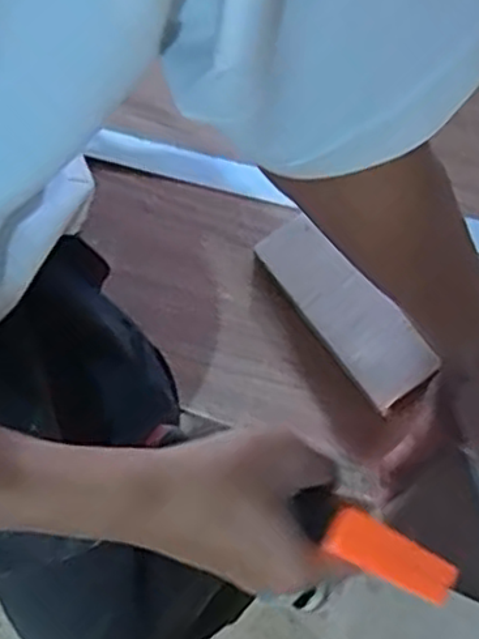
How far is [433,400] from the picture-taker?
0.561 meters

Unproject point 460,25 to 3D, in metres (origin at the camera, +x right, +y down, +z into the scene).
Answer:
(0.075, -0.100, 0.269)

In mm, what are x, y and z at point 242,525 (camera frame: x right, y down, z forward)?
(2, 91, 366)

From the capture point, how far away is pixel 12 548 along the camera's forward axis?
0.474 m

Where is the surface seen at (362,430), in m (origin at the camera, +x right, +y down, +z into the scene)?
(0.090, 0.080, 0.582)

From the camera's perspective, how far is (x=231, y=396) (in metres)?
0.620

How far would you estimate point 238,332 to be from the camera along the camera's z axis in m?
0.634

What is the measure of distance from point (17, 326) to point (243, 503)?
0.172 m

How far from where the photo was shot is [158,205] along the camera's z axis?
680 millimetres

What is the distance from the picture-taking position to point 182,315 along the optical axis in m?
0.645

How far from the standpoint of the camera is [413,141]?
0.305 m

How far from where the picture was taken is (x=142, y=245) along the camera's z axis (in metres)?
0.668

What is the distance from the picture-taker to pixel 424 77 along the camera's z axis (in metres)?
0.279
